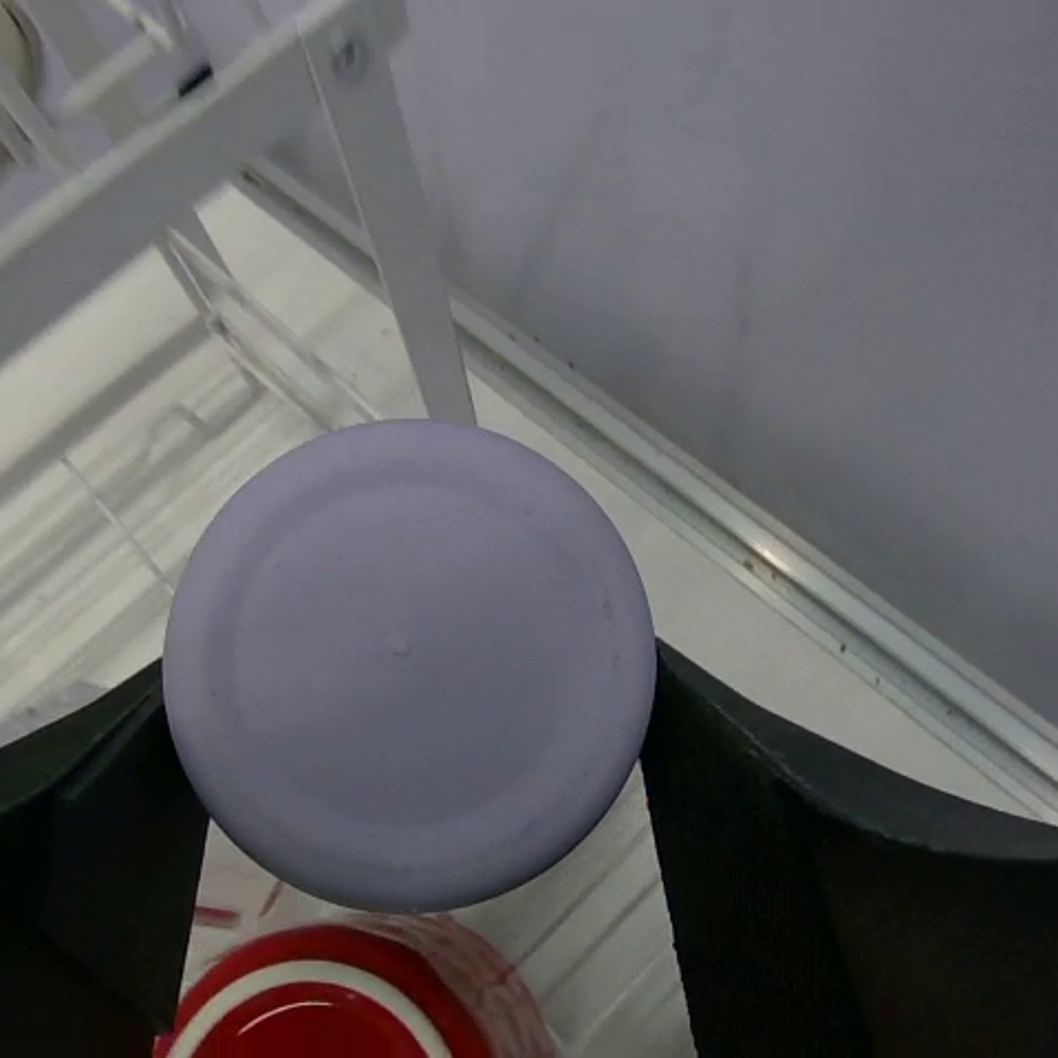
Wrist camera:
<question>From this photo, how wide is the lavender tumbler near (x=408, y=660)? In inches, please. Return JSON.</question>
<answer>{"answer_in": 2.5}</answer>
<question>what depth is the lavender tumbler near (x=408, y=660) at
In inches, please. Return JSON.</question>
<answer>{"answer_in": 4.3}</answer>
